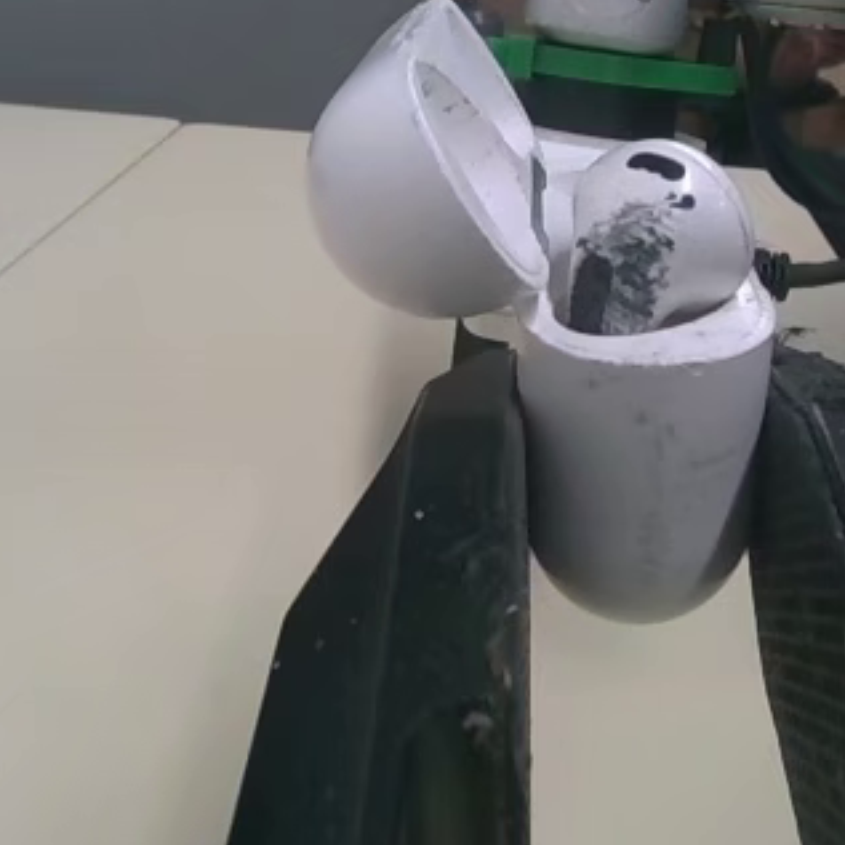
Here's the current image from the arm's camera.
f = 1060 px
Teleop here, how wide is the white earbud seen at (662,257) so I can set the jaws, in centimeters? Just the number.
1.4

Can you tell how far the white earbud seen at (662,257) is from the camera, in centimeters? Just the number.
7.9

